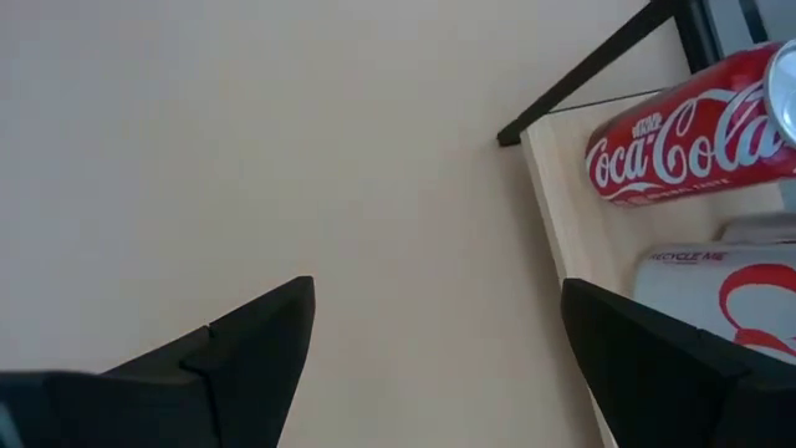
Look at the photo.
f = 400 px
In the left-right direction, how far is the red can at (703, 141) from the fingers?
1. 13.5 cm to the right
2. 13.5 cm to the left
1
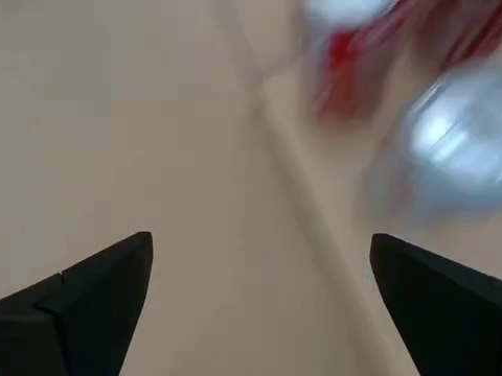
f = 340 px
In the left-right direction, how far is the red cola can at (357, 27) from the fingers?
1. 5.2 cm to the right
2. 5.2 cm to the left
1
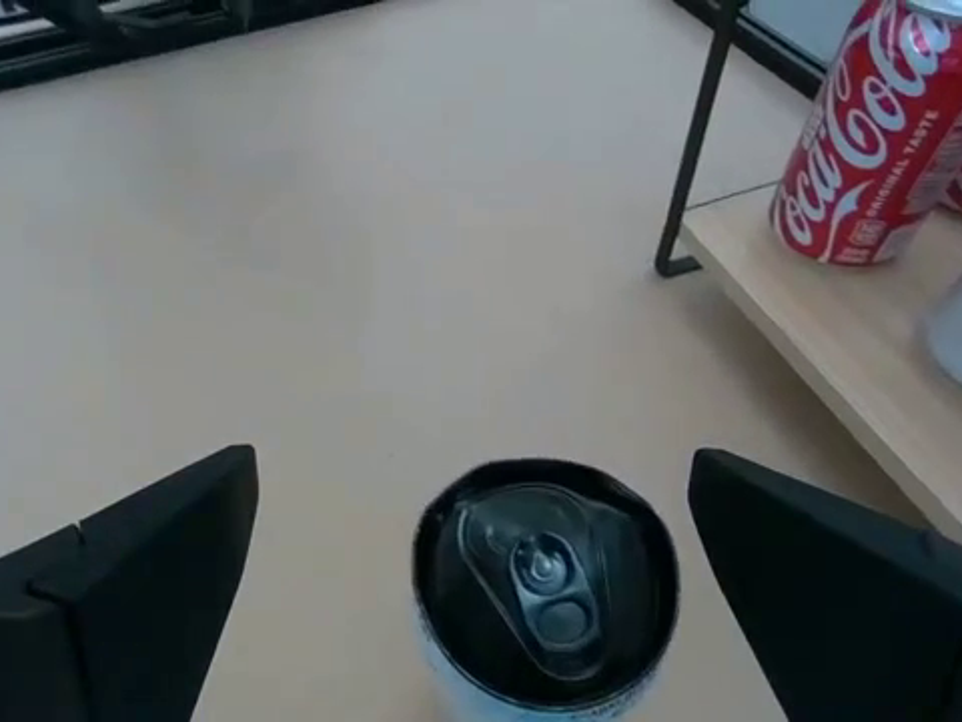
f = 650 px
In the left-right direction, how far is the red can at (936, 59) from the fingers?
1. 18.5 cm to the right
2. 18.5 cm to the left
1
